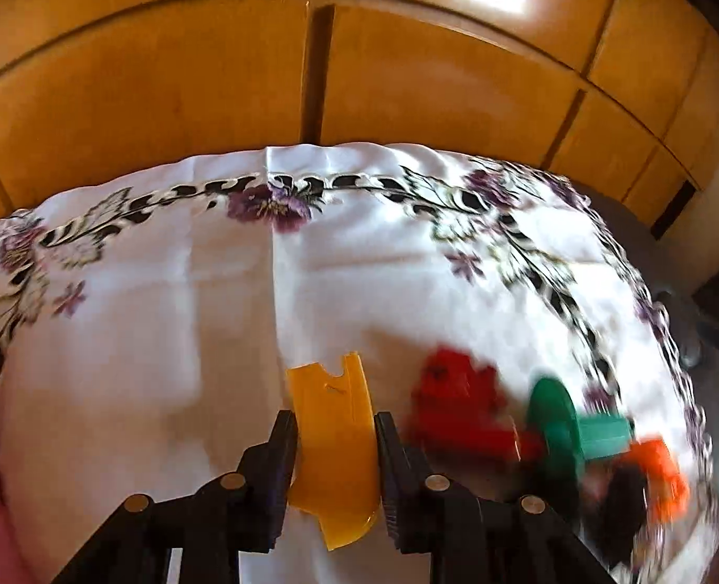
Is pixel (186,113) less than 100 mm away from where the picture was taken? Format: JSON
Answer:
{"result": false}
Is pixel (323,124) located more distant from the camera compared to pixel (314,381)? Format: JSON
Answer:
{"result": true}
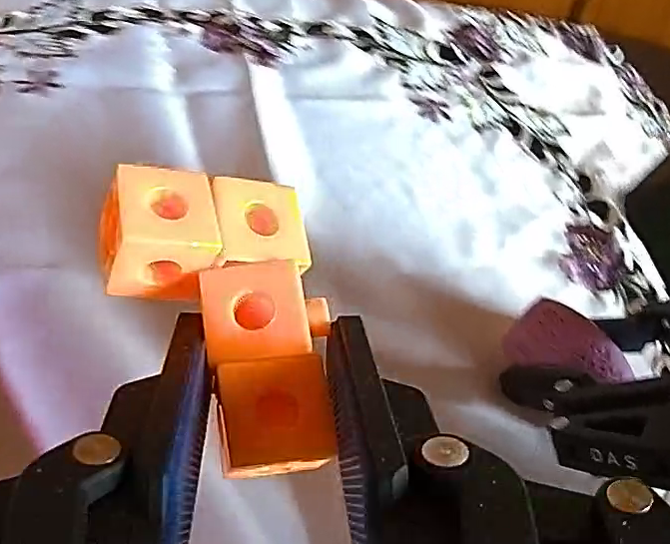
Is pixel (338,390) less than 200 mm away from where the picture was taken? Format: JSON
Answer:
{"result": true}
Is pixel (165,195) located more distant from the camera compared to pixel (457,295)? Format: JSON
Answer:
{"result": false}
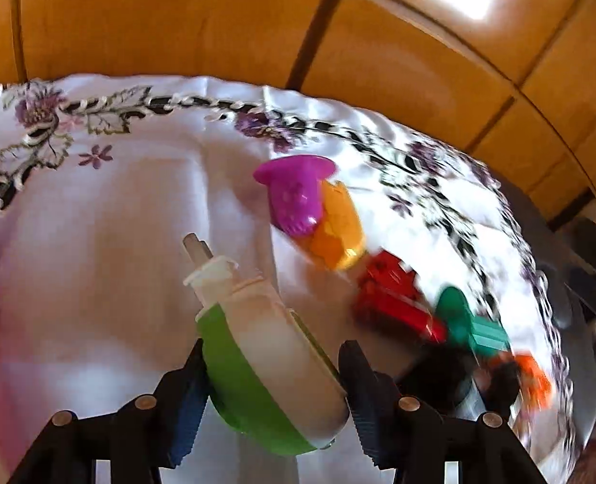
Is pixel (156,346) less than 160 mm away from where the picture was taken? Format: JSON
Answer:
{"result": true}
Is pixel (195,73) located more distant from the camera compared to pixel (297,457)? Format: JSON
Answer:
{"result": true}
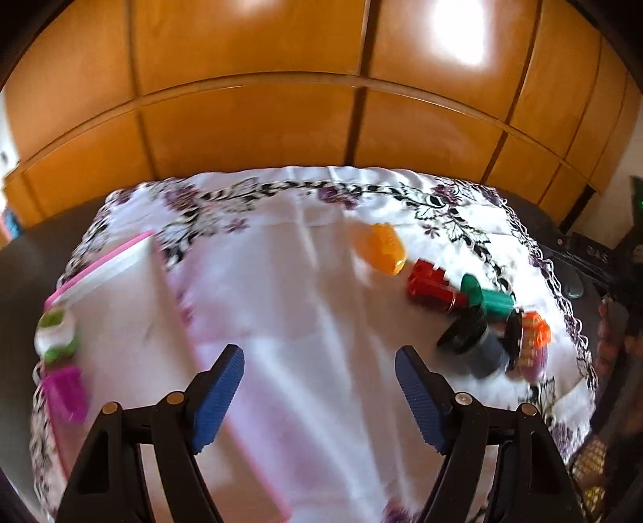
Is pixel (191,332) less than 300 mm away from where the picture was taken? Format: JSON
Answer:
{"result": true}
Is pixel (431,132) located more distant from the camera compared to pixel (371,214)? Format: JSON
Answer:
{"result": true}
